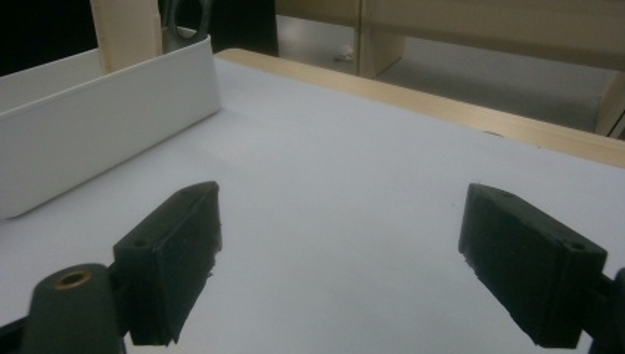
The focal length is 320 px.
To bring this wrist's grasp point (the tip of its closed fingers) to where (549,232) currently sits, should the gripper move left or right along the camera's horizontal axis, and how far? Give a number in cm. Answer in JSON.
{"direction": "right", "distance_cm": 4.2}

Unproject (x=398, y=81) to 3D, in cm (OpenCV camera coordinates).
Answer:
(53.5, -58.7, 197.6)

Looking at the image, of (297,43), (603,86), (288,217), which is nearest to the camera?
(288,217)

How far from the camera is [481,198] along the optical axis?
0.087 metres

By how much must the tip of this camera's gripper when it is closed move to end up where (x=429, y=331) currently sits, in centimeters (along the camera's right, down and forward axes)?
(6.6, 9.1, 9.0)

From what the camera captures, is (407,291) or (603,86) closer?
(407,291)

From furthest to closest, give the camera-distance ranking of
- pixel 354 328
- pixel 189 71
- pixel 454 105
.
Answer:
pixel 454 105 → pixel 189 71 → pixel 354 328

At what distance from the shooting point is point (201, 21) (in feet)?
1.247

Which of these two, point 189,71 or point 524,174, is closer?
point 524,174

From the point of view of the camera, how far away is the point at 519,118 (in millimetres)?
418

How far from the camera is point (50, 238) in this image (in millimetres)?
278

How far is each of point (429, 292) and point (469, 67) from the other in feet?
7.317

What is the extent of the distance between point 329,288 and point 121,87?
0.280 meters

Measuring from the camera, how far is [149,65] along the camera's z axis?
331 mm

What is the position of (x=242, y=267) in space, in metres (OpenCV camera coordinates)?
(-0.053, 0.070, 0.246)

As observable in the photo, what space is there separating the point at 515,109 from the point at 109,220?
6.204 feet

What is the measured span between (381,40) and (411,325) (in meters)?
1.966

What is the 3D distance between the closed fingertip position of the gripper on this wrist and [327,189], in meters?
0.194

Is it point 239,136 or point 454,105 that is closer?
point 239,136

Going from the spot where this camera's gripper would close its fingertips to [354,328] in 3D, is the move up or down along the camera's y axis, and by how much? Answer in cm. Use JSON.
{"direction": "down", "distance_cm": 9.1}

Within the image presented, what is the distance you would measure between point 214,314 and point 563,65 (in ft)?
8.396

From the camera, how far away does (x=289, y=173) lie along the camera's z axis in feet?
1.075

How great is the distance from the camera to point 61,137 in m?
0.297

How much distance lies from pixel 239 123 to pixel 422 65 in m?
2.037

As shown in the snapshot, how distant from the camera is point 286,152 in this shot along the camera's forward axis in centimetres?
35.4

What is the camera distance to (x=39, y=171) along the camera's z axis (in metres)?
0.295

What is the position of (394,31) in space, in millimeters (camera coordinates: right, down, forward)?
(430, -758, 1667)
